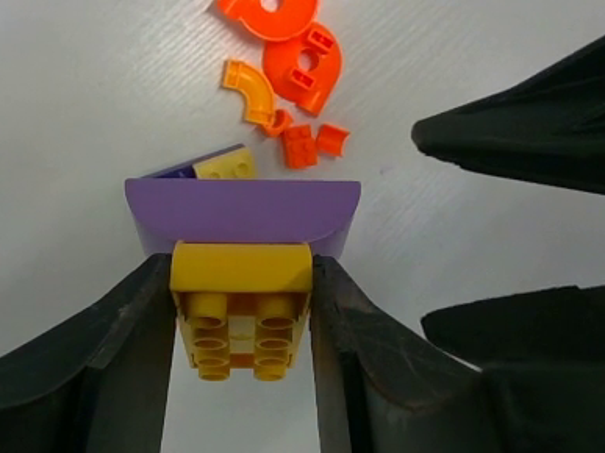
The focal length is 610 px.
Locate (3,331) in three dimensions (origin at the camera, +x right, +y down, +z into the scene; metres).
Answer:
(-0.164, 0.058, 0.327)

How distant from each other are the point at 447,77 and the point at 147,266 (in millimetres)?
291

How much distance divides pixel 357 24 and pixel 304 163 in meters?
0.09

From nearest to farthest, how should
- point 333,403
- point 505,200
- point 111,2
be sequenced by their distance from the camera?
point 333,403, point 111,2, point 505,200

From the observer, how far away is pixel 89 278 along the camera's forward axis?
336 millimetres

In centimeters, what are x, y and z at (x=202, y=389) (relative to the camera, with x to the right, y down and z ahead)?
(-6.1, 9.8, 36.9)

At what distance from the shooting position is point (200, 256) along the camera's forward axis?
0.449ft

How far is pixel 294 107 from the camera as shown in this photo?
35.3 cm

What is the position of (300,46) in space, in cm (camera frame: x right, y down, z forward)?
(-0.1, -10.1, 33.7)

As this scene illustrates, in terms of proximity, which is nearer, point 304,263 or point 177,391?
point 304,263

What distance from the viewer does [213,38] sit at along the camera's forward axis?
1.087 ft

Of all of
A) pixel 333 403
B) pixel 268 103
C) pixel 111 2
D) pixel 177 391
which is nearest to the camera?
pixel 333 403

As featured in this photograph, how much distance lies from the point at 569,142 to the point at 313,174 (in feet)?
0.75

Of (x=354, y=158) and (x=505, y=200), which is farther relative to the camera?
(x=505, y=200)

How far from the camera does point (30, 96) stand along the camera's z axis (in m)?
0.31

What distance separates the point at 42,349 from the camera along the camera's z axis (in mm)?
87

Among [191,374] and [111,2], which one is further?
[191,374]

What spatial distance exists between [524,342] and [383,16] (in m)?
0.23

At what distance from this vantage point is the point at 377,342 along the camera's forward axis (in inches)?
3.63

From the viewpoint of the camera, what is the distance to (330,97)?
1.174ft

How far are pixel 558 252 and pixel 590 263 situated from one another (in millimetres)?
28

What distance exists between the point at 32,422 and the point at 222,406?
329 millimetres

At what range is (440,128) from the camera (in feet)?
0.53
